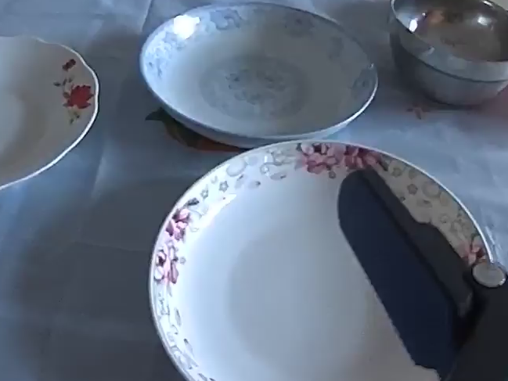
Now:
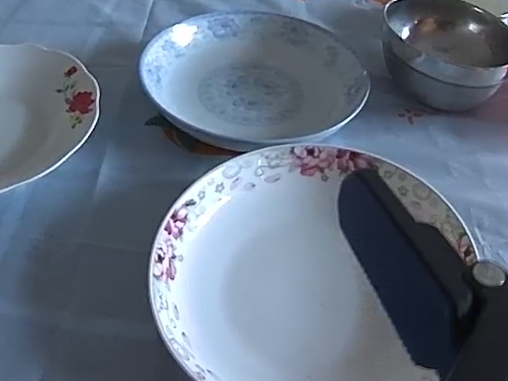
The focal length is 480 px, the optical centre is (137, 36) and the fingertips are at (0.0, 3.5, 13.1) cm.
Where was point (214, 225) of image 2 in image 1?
[217, 226]
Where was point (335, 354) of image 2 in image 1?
[342, 360]
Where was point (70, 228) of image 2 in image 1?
[66, 226]
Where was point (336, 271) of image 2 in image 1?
[343, 272]
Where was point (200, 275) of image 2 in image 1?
[202, 278]
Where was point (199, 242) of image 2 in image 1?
[202, 243]
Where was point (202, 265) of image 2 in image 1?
[205, 268]
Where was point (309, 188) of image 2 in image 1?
[316, 186]
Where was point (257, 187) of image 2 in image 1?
[263, 185]
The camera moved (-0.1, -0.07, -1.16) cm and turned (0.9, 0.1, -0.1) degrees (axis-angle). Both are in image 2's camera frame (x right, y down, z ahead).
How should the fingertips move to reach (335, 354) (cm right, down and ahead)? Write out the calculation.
Same point in image 1: (342, 360)
Lens distortion: too large to triangulate
Depth ≈ 18.1 cm
Right of the camera ≈ 9.6 cm
Down from the camera ≈ 15.5 cm
Offset = (right, down, depth) − fingertips = (9.6, 15.5, 18.1) − (0.0, 3.5, 13.1) = (9.6, 12.0, 5.0) cm
Would the fingertips close on that exact spot? no
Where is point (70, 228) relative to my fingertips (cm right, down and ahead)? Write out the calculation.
Same point in image 1: (66, 226)
Lens distortion: too large to triangulate
Depth ≈ 26.8 cm
Right of the camera ≈ -4.0 cm
Down from the camera ≈ 11.4 cm
Offset = (right, down, depth) − fingertips = (-4.0, 11.4, 26.8) − (0.0, 3.5, 13.1) = (-4.0, 7.9, 13.7) cm
Would the fingertips close on that exact spot? no
